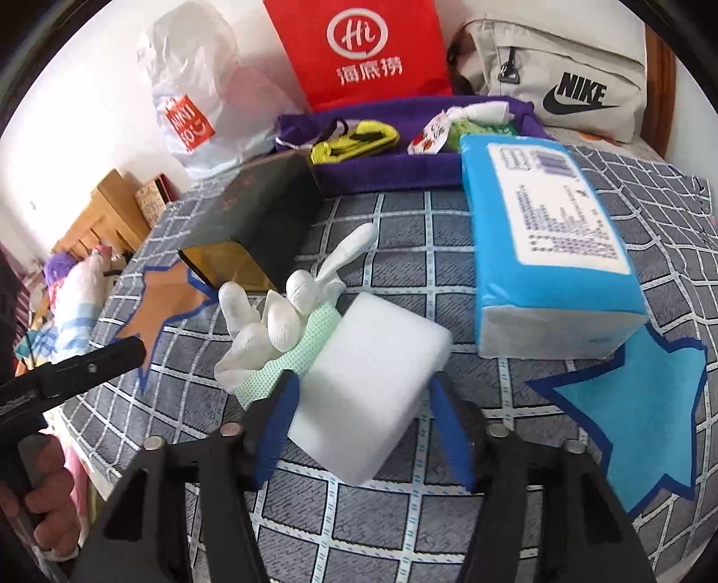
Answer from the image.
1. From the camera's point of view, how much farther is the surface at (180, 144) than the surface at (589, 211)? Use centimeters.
The surface at (180, 144) sits 22.9cm further back.
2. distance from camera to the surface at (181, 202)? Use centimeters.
Depth: 38.1cm.
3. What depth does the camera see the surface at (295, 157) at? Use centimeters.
20.8cm or so.
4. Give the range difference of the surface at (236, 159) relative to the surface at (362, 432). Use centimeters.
Around 28.0cm, I think.
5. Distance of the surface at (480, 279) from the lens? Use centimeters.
About 10.8cm.
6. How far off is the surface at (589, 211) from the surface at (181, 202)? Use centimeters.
Roughly 53.6cm in a straight line.
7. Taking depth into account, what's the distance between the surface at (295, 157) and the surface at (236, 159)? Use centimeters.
I get 25.4cm.
